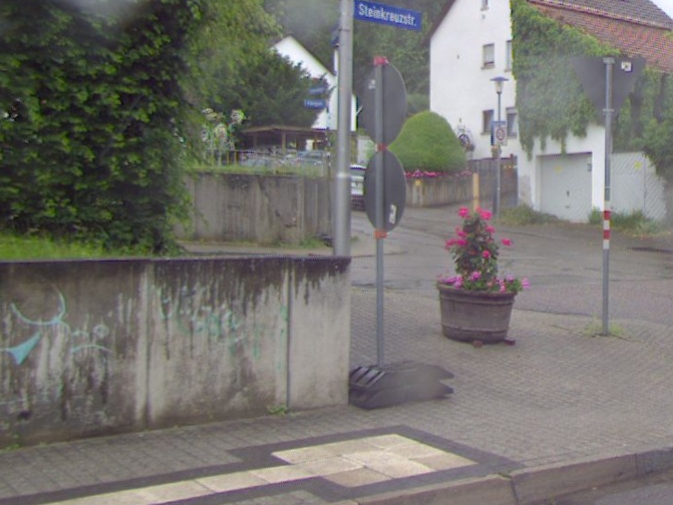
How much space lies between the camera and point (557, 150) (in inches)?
1215

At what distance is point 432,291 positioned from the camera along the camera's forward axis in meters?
9.84

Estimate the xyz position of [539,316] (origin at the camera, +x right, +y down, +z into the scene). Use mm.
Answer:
(2304, 703, 10875)

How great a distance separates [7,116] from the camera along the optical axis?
27.2 ft

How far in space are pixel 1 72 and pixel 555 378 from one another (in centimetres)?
502

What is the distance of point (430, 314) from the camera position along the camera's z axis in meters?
10.4

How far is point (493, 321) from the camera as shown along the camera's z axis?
9.80 metres

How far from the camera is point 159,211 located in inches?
342

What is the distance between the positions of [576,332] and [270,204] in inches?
396

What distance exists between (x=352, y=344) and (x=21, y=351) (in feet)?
11.0

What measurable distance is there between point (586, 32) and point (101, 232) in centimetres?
2333

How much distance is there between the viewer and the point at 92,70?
8.44 metres

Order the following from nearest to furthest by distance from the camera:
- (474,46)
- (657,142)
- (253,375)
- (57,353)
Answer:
(57,353), (253,375), (657,142), (474,46)

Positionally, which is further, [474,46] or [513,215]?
[474,46]

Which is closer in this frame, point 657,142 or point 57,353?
point 57,353

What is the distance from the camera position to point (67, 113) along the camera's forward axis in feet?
27.6

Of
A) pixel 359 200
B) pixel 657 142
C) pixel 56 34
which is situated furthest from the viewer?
pixel 657 142

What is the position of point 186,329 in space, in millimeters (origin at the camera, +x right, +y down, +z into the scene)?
(-951, 486, 6810)

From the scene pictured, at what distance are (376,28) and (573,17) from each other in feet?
84.0

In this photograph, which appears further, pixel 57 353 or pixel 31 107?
pixel 31 107

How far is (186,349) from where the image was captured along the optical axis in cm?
685

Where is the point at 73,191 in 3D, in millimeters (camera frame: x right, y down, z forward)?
(-2137, -502, 8702)

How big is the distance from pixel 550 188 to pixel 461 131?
37.8ft
